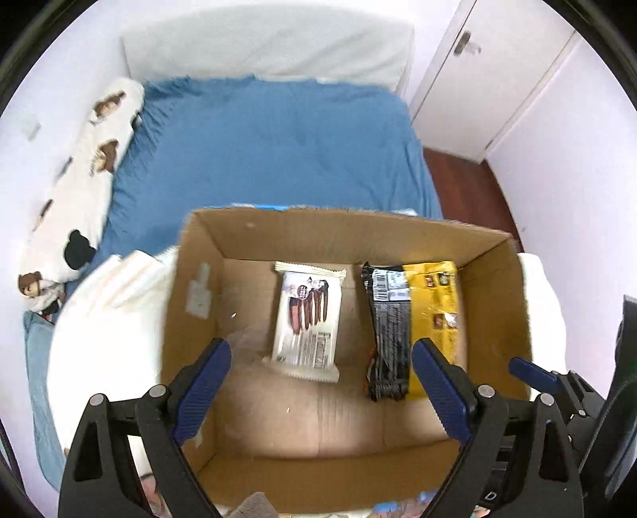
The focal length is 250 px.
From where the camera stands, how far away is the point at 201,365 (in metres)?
0.083

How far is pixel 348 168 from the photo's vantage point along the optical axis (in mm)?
766

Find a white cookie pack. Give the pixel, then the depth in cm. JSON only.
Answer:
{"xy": [309, 319], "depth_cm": 23.8}

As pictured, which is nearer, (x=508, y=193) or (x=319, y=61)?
(x=319, y=61)

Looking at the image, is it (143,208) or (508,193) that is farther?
(508,193)

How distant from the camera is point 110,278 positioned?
268mm

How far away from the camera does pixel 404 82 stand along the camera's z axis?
1.053 m

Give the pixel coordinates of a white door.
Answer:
(490, 76)

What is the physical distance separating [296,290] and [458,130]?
6.396ft

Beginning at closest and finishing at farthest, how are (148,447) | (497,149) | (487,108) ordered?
(148,447) < (487,108) < (497,149)

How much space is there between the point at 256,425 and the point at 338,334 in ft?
0.468

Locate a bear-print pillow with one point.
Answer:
[80,207]

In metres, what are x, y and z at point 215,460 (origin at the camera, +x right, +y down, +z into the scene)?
(-0.112, 0.206, 0.187)

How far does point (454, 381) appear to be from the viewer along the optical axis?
0.072m

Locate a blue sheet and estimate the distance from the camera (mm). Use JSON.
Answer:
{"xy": [271, 152], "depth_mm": 759}

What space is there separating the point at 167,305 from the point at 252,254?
121 millimetres

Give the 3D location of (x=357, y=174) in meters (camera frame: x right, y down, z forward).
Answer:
(0.132, -0.322, 0.762)

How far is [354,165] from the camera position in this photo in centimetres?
77.3

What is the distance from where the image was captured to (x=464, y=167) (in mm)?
1621

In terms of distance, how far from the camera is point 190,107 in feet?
2.611

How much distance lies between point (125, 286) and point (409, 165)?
3.014 feet

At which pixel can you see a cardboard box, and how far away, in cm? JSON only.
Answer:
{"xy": [303, 227], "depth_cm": 21.9}
